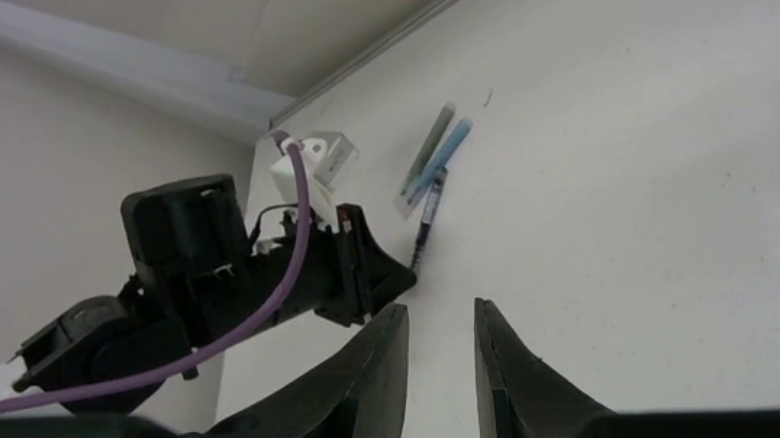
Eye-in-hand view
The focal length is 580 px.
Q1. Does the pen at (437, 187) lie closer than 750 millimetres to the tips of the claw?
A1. Yep

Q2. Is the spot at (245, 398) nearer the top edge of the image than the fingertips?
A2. Nope

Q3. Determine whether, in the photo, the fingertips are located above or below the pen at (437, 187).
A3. Below

